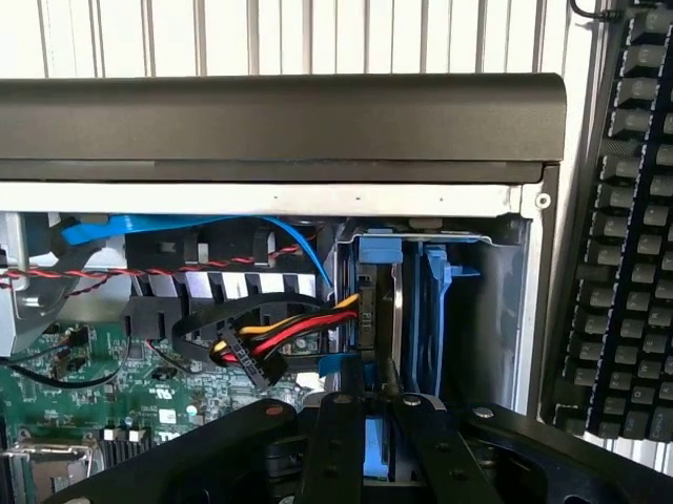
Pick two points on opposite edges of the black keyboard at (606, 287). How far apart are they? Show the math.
True size ≈ 26.0 cm
Edge pixels: (606, 64), (606, 438)
Size in the image = 438 − 64 = 374 px
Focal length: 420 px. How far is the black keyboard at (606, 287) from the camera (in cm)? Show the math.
Depth = focal length × true size ÷ size in the image = 420 × 26.0 ÷ 374 = 29.2 cm
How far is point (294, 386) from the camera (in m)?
0.319
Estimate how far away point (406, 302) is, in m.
0.203
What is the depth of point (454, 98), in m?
0.135
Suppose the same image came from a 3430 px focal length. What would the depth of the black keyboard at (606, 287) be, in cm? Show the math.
Depth = focal length × true size ÷ size in the image = 3430 × 26.0 ÷ 374 = 238.4 cm
